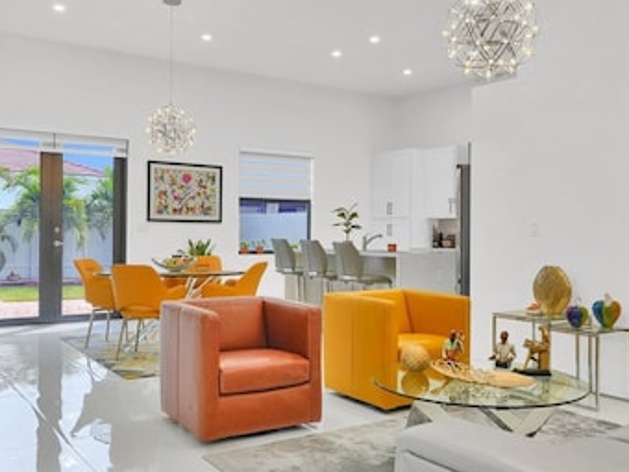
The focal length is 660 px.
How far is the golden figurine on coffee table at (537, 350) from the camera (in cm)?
321.8
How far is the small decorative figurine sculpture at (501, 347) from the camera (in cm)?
324.5
